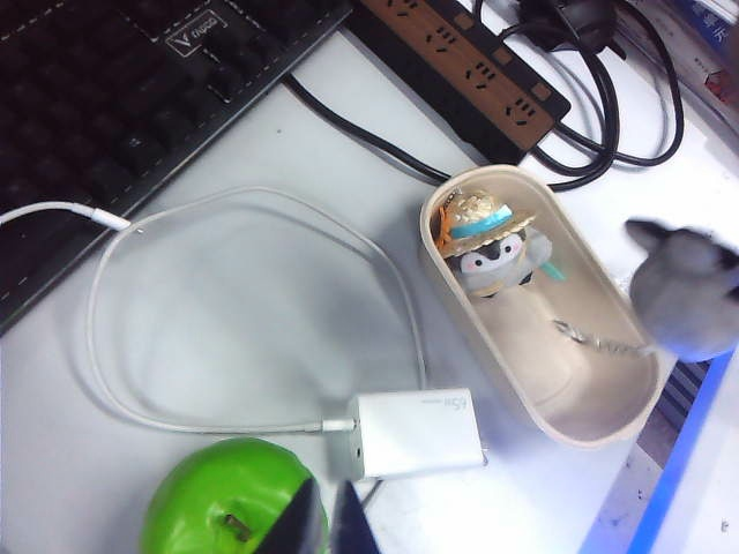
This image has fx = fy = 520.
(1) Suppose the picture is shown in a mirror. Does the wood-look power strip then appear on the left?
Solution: yes
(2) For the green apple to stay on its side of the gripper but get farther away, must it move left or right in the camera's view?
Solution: left
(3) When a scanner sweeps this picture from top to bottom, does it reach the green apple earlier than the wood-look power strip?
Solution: no
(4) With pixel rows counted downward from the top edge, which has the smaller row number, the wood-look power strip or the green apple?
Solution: the wood-look power strip
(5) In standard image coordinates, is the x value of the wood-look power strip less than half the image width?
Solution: no
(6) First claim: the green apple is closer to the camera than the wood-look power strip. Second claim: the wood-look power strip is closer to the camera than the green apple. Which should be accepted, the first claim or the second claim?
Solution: the first claim
